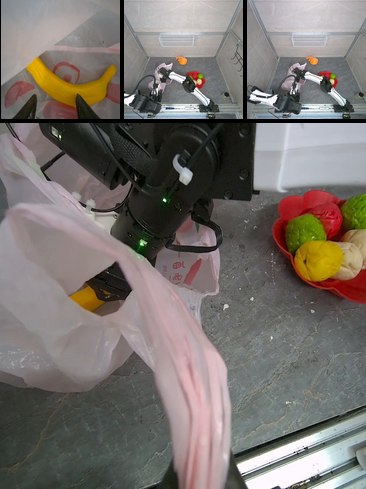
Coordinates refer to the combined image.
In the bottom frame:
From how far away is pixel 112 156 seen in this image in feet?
0.51

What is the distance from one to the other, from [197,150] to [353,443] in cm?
38.7

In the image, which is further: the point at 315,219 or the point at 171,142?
the point at 315,219

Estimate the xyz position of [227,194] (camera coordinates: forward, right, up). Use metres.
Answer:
(0.140, 0.032, 0.074)

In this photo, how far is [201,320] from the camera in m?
0.34

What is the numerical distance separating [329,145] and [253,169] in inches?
1.63

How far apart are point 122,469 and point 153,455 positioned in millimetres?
38

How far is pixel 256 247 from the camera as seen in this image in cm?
40.9

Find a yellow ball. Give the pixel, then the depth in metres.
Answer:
[318,260], 0.307 metres

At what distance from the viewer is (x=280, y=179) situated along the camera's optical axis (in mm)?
120

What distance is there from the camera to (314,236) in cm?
34.3

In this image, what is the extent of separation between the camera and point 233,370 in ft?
1.02

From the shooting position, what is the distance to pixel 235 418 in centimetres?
28.7

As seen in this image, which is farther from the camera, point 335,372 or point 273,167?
point 335,372

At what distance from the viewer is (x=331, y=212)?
363mm

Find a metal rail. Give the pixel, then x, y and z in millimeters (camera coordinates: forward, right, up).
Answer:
[354, 436], at (277, 246, -174)

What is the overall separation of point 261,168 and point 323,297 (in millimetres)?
333

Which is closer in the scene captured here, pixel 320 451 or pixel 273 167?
pixel 273 167

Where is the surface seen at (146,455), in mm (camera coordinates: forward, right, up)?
(272, -45, -175)

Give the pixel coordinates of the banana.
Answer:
(86,298)
